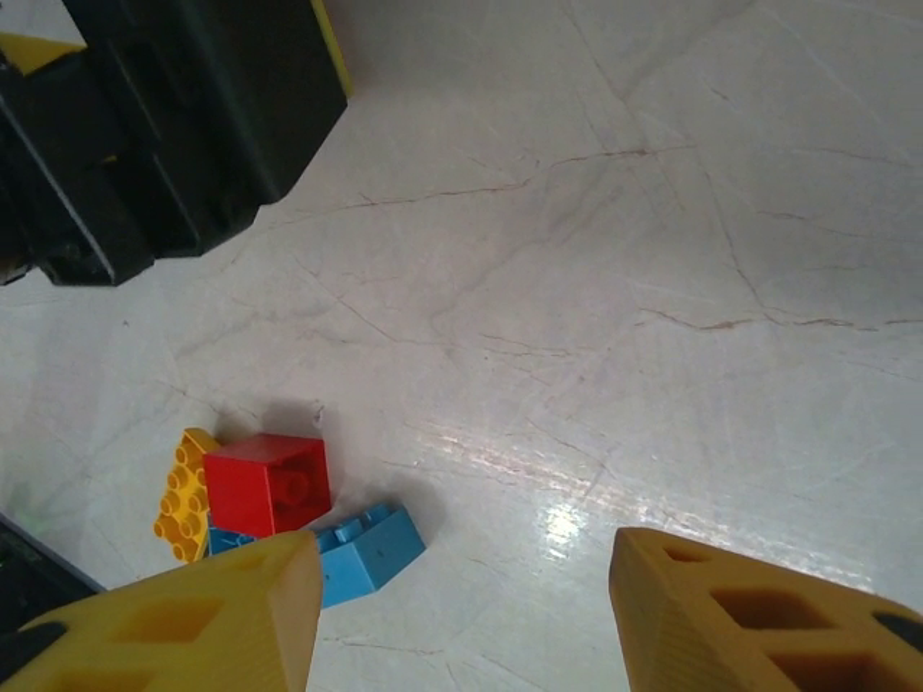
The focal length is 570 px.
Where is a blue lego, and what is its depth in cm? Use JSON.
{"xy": [364, 551], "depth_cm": 19.8}
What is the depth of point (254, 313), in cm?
24.7
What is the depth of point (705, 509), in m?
0.166
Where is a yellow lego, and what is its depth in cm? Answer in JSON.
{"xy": [180, 525], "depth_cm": 26.0}
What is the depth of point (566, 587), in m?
0.193
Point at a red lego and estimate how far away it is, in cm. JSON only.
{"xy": [267, 486], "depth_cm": 21.4}
